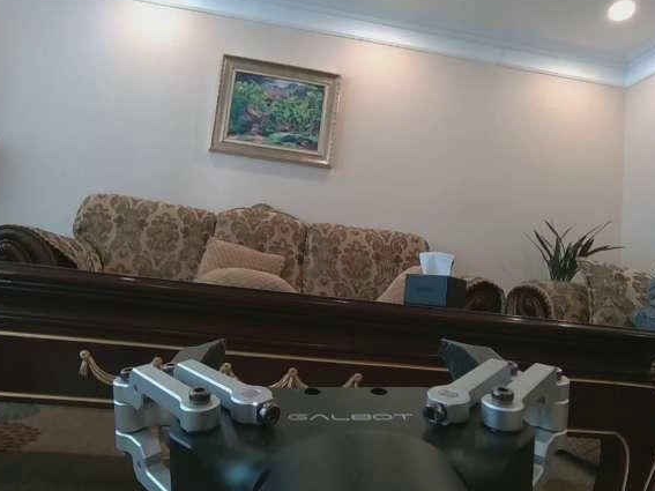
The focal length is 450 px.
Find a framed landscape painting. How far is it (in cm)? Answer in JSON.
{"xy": [274, 110], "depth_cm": 299.6}
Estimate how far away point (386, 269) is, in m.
2.631
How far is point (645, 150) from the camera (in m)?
3.174
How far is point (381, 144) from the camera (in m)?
3.082
